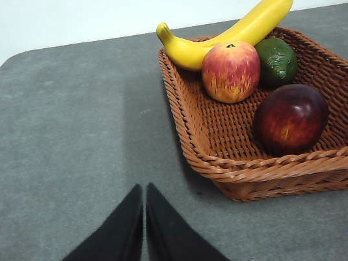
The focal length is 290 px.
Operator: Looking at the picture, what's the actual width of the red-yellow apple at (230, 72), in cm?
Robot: 6.7 centimetres
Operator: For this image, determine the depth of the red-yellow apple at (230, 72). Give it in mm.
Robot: 341 millimetres
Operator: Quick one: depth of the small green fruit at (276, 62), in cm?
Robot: 36.2 centimetres
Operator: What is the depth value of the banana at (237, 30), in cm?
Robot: 40.5 centimetres
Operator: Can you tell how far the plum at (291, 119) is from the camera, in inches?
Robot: 10.1 inches
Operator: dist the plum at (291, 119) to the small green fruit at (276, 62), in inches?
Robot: 5.2 inches
